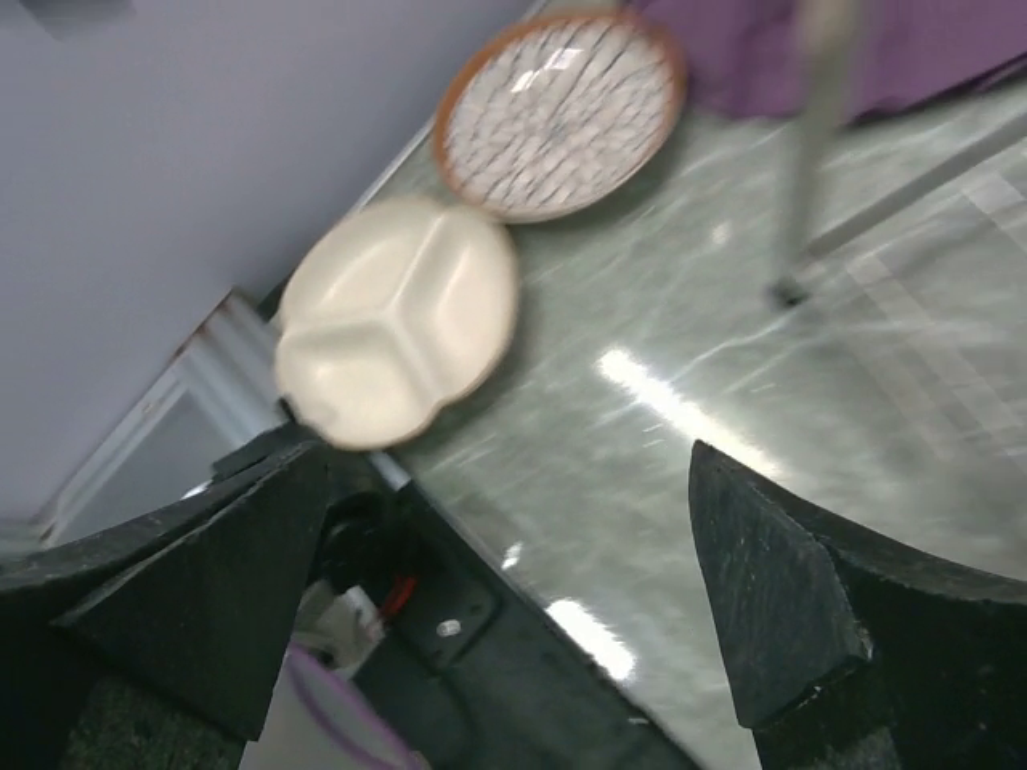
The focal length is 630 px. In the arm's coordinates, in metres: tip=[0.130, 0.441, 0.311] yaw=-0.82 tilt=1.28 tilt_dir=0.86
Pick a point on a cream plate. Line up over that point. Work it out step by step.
Cream plate: at (397, 312)
Going straight down, the gripper lands at: (672, 574)
Error right in the picture: about -0.198 m
Error up in the picture: about 0.205 m
Picture right, in the arm's axes = (cos(yaw), sin(yaw)) = (cos(-0.82), sin(-0.82)) = (0.682, -0.731)
Picture up, in the arm's axes = (-sin(yaw), cos(yaw)) = (0.731, 0.682)
Move = error right * picture right + error up * picture up = -0.198 * (0.682, -0.731) + 0.205 * (0.731, 0.682) = (0.015, 0.285) m
Goal = tip + move = (0.130, 0.441) + (0.015, 0.285) = (0.145, 0.726) m
Distance to move = sqrt(0.015^2 + 0.285^2) = 0.285 m
Lined up already (within 0.02 m)? 0.285 >= 0.02, so no
